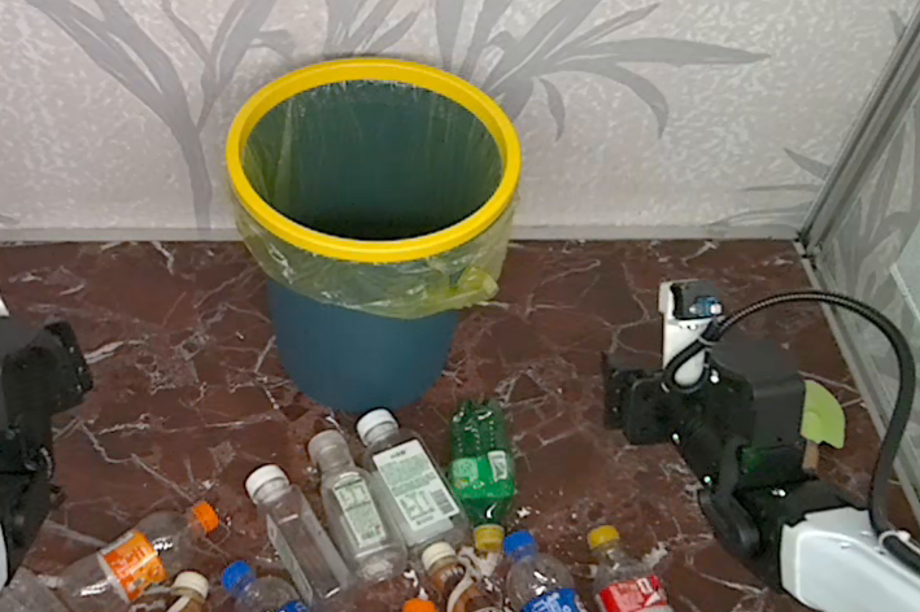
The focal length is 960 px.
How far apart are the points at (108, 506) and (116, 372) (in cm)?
17.3
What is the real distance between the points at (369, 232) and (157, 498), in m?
0.378
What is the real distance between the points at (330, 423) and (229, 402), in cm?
11.9
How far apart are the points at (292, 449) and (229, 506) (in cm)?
9.5
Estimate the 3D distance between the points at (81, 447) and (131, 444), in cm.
5.7
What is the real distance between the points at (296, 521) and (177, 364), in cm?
25.4
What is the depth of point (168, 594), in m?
0.918
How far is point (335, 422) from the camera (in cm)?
105.9
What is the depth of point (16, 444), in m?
0.648
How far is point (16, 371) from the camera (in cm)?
64.9
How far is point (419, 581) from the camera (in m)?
0.937
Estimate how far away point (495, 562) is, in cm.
95.4
